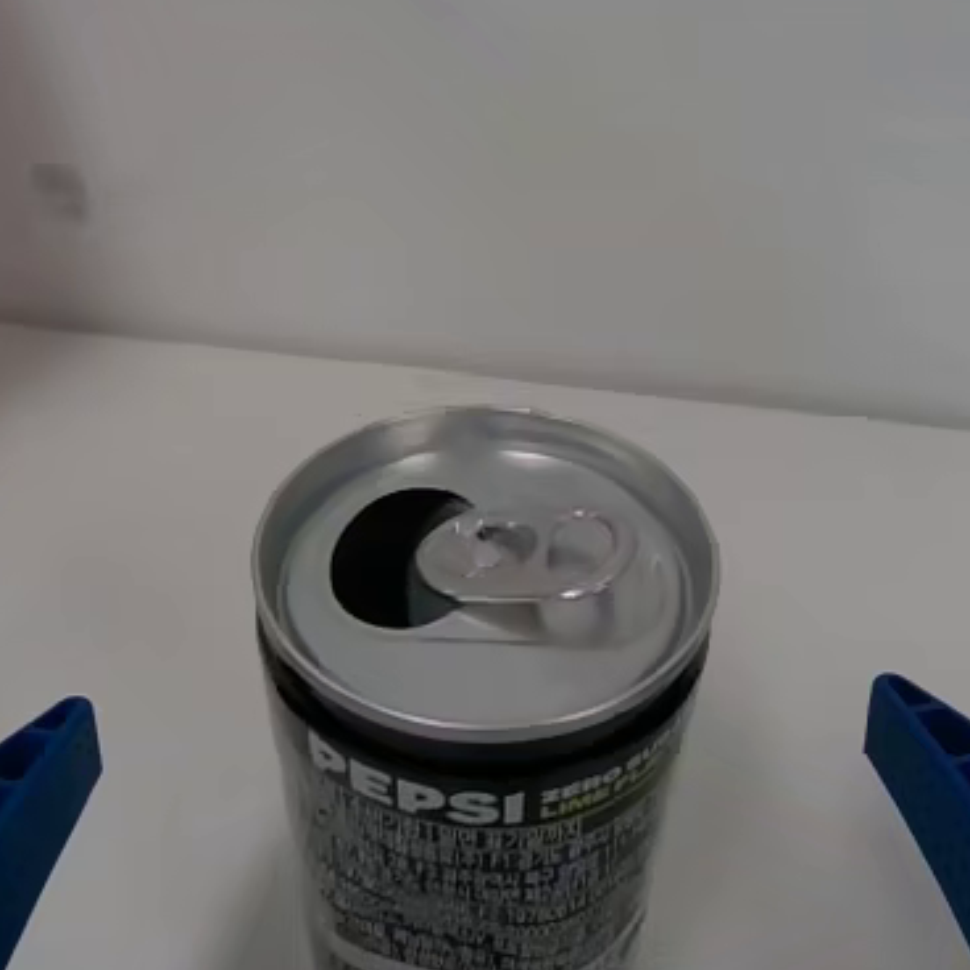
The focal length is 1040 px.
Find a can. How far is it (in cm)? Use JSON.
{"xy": [481, 689], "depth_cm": 10.3}
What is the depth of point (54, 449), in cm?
29.4
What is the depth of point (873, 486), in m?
0.287
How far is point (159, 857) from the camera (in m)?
0.194
